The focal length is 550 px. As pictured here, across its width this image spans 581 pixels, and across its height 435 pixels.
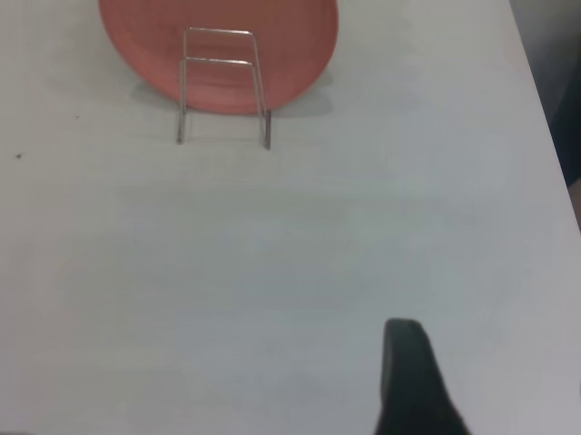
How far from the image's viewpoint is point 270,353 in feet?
1.43

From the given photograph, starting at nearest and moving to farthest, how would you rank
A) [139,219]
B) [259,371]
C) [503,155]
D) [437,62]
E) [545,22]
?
[259,371]
[139,219]
[503,155]
[437,62]
[545,22]

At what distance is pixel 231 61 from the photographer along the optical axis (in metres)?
0.56

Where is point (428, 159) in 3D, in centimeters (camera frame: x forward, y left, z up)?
(54.5, -14.1, 6.2)

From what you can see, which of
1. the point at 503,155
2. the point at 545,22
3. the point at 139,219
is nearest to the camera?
the point at 139,219

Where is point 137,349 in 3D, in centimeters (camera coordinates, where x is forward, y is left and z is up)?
(43.2, 11.5, -9.9)

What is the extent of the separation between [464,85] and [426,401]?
0.56 m

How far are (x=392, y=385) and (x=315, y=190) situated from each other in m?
0.43

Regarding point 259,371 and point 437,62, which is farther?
point 437,62

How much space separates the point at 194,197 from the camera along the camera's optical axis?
508mm

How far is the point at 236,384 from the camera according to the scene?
422 mm

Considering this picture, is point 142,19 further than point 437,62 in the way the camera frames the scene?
No

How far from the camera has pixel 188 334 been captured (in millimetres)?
440

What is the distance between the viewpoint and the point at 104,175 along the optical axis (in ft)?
1.69

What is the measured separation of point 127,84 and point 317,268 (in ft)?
0.93

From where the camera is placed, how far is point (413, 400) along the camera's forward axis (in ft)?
0.30

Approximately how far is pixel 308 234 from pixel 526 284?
0.19m

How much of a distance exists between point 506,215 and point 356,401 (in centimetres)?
22.9

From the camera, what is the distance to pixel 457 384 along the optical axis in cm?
43.1

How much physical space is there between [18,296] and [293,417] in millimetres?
240

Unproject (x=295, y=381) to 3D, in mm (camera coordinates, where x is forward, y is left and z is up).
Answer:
(426, -8, -122)

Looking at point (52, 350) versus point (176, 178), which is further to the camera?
point (176, 178)

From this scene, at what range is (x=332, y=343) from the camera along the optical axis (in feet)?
1.45
